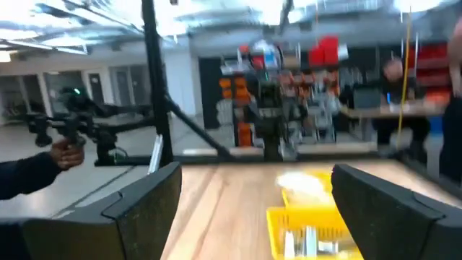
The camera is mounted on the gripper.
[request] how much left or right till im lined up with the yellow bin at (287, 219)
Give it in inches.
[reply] right 3.1 in
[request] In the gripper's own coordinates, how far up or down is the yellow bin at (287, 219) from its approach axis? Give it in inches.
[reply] down 8.3 in
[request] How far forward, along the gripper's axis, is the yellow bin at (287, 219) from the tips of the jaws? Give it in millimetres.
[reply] approximately 208 mm
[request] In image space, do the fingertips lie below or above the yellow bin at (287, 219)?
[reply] above
